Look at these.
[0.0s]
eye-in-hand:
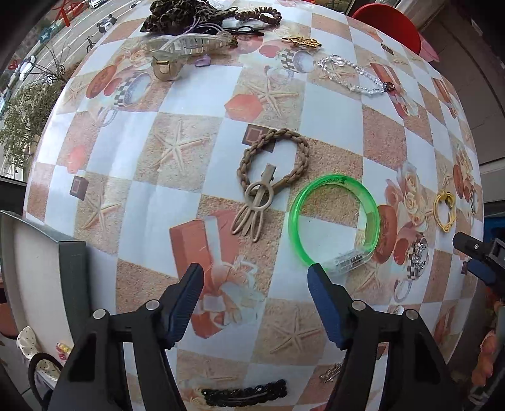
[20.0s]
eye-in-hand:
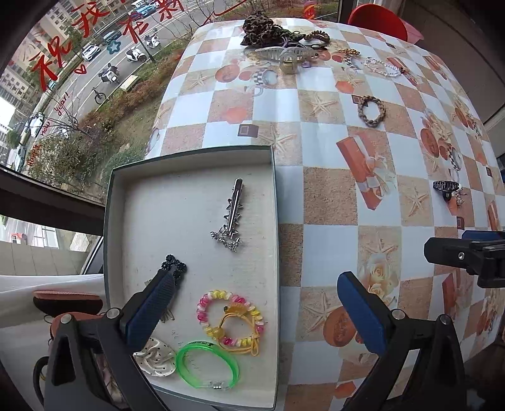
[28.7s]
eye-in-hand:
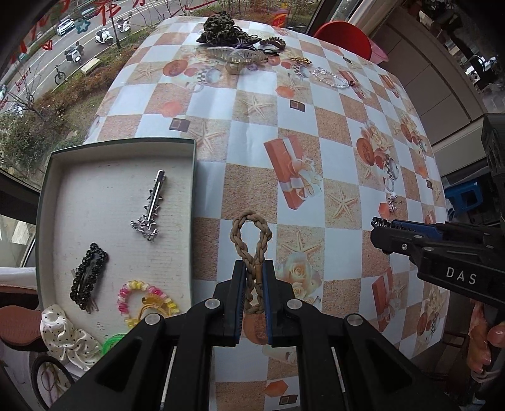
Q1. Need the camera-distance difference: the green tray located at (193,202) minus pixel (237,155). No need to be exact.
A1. -4 centimetres

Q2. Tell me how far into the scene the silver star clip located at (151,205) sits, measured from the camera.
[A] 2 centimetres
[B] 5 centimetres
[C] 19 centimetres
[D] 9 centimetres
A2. C

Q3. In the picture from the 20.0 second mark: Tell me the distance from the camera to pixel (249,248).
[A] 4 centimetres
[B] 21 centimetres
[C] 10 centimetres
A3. B

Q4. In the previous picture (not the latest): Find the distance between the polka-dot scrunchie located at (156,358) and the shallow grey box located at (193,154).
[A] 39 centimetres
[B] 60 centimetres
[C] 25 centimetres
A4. C

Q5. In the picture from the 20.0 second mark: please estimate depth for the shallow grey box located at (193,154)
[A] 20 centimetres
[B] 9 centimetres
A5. A

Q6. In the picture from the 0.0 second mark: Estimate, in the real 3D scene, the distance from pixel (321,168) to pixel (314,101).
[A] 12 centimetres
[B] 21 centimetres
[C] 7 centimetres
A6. C

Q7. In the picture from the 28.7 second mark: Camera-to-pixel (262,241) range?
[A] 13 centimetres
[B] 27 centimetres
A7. A

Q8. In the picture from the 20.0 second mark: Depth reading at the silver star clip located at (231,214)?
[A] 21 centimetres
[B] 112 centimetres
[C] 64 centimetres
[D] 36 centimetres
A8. A

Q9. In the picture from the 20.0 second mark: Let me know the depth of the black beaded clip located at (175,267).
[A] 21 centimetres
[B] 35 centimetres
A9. A

